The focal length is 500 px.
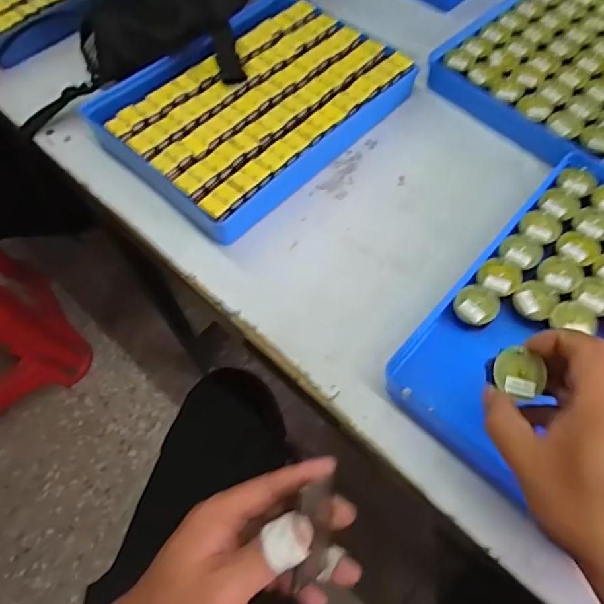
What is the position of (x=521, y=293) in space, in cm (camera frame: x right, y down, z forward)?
(19.0, -0.7, 42.6)

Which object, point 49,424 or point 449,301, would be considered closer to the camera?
point 449,301

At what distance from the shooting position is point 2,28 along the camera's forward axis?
2.005 feet

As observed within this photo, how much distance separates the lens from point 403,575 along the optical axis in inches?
40.63

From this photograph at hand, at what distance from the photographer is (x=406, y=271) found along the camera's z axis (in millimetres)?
479

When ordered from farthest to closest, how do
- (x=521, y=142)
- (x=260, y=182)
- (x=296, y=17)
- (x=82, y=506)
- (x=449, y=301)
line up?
(x=82, y=506) → (x=296, y=17) → (x=521, y=142) → (x=260, y=182) → (x=449, y=301)

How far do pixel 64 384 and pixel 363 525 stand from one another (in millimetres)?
764

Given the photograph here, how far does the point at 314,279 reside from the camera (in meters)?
0.479

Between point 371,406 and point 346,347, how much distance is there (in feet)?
0.189

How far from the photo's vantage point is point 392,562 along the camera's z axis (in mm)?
1045

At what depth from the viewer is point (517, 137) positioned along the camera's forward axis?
21.04 inches

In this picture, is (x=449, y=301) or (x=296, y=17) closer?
(x=449, y=301)

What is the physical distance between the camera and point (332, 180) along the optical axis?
1.749ft

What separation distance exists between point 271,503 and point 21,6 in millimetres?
676

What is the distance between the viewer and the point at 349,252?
49.2 centimetres

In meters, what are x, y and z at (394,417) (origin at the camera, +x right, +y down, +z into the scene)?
(0.077, 0.095, 0.412)

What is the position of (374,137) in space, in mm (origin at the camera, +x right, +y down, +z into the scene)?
(82, -187, 557)

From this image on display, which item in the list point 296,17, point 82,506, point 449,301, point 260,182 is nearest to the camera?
point 449,301

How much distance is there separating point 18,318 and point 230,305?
2.635ft

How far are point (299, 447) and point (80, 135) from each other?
827mm

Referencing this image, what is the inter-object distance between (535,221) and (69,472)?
44.61 inches

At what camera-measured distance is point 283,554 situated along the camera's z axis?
298 millimetres

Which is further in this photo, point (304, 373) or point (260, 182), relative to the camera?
point (260, 182)
